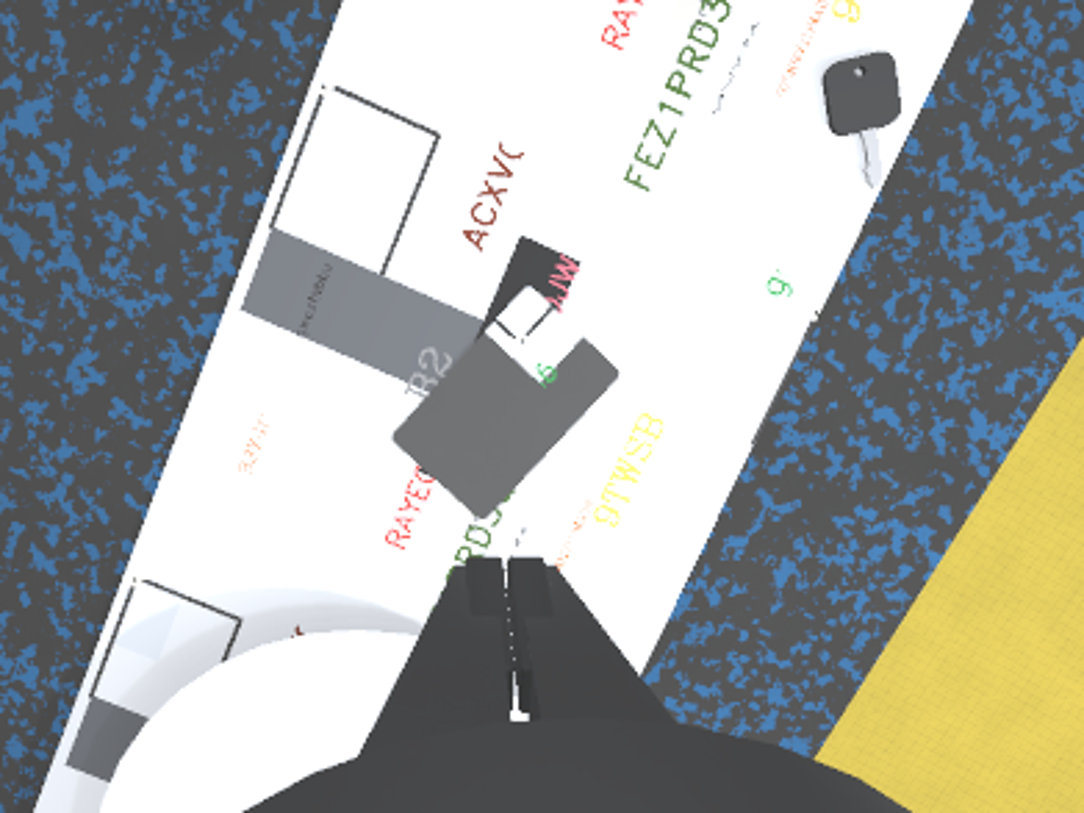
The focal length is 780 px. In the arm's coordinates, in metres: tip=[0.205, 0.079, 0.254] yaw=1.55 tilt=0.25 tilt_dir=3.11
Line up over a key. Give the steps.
Key: pixel (863, 104)
Going straight down, the gripper lands at: (477, 461)
Error right in the picture ≈ 0.150 m
Error up in the picture ≈ 0.143 m
Picture right, in the arm's axes = (cos(yaw), sin(yaw)) = (cos(1.55), sin(1.55)) = (0.021, 1.000)
Picture up, in the arm's axes = (-sin(yaw), cos(yaw)) = (-1.000, 0.021)
Move = error right · picture right + error up · picture up = 0.150 · (0.021, 1.000) + 0.143 · (-1.000, 0.021) = (-0.140, 0.153) m
New position = tip + move = (0.205, 0.079) + (-0.140, 0.153) = (0.065, 0.232) m
Length of the move = √((-0.140)² + 0.153²) = 0.207 m
Lined up to begin with (within 0.02 m)? 0.207 ≥ 0.02, so no
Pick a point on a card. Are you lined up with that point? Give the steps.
Card: pixel (505, 403)
Going straight down, the gripper lands at: (477, 461)
Error right in the picture ≈ 0.011 m
Error up in the picture ≈ 0.024 m
Picture right, in the arm's axes = (cos(yaw), sin(yaw)) = (cos(1.55), sin(1.55)) = (0.021, 1.000)
Picture up, in the arm's axes = (-sin(yaw), cos(yaw)) = (-1.000, 0.021)
Move = error right · picture right + error up · picture up = 0.011 · (0.021, 1.000) + 0.024 · (-1.000, 0.021) = (-0.024, 0.012) m
New position = tip + move = (0.205, 0.079) + (-0.024, 0.012) = (0.181, 0.091) m
Length of the move = √((-0.024)² + 0.012²) = 0.027 m
Lined up (within 0.02 m)? 0.027 ≥ 0.02, so no
